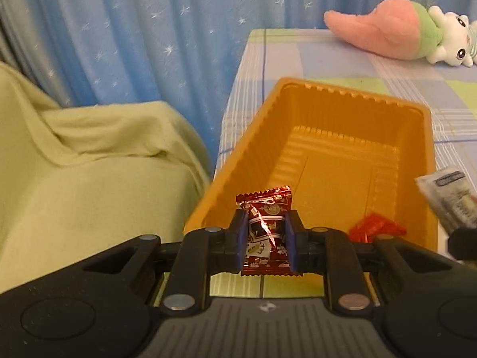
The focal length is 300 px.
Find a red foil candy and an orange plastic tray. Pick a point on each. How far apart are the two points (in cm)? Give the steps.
Red foil candy: at (266, 254), depth: about 14.6 cm
Orange plastic tray: at (351, 152), depth: about 39.5 cm
Gap in the image plane: about 12.3 cm
Depth gap = 39.5 - 14.6 = 24.9 cm
Total distance = sqrt(gap in the image plane^2 + depth gap^2) = sqrt(12.3^2 + 24.9^2) = 27.8 cm
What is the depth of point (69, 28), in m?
0.747
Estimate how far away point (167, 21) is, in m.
0.758
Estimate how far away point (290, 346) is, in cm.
4.7
